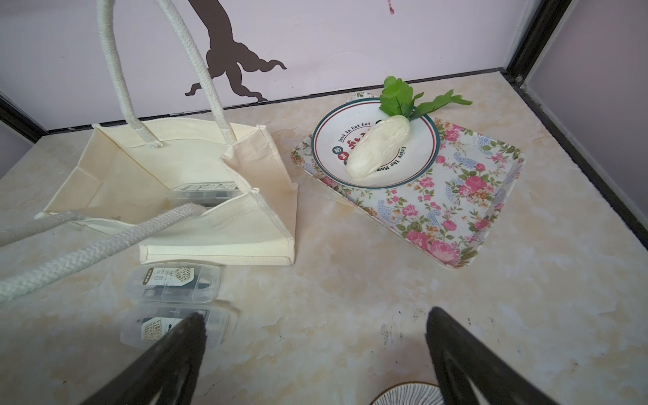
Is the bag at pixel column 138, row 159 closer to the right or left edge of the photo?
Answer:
left
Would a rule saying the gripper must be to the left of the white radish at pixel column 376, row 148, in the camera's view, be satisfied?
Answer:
yes
